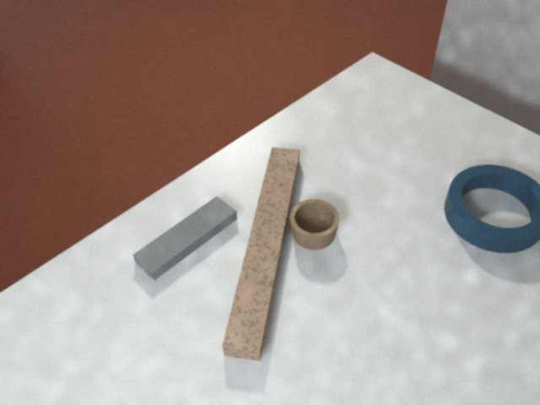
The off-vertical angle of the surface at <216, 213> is 90 degrees.
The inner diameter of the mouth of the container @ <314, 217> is 4.1 cm.
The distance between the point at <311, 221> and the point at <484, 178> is 19.6 cm.
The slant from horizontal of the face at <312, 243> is 84 degrees.
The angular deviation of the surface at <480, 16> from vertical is 0 degrees.
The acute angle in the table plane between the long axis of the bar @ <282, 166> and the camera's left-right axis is 80 degrees.
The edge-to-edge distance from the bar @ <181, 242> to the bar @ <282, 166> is 2.1 cm.
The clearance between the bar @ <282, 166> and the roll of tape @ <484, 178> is 16.4 cm.
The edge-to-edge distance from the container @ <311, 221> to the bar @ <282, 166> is 0.5 cm.
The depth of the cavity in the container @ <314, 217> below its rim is 2.2 cm.
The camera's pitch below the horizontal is 48 degrees.
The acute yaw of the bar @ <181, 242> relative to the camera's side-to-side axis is 44 degrees.
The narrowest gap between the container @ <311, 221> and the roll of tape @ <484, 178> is 11.7 cm.
